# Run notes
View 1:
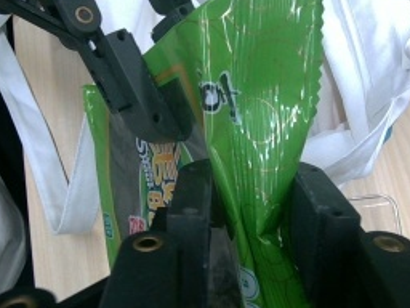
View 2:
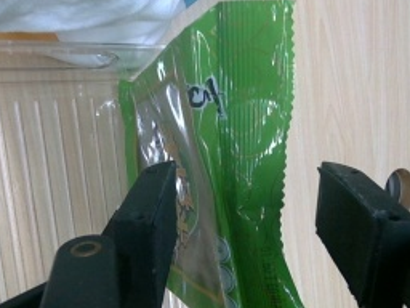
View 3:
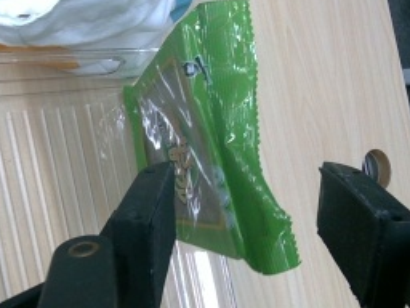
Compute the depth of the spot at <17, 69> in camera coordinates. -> about 9.6 inches
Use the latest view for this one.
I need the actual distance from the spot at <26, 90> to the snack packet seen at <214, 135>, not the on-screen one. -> about 6.5 inches
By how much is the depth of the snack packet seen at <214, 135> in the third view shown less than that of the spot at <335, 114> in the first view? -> 6.1 inches
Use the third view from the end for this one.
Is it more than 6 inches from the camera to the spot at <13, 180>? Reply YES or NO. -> YES
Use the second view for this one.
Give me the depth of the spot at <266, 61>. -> about 3.8 inches
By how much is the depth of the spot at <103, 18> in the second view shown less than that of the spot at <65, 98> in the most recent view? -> 4.2 inches
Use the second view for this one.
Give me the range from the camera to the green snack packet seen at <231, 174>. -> about 4.0 inches
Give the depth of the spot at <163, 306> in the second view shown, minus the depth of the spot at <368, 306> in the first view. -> 6.9 inches
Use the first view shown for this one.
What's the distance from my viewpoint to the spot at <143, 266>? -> about 2.5 inches
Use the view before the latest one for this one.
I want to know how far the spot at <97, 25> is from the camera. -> about 5.9 inches
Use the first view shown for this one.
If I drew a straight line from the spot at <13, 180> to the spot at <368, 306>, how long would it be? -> about 15.2 inches
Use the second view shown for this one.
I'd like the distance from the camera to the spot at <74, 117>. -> about 8.6 inches
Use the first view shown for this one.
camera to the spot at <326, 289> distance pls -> about 3.0 inches
